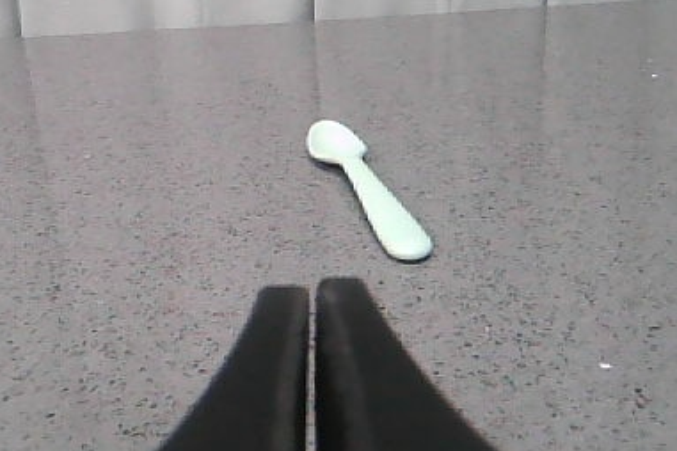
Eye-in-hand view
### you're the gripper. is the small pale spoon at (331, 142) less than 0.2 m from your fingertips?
No

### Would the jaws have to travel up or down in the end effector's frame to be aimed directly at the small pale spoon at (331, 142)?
Down

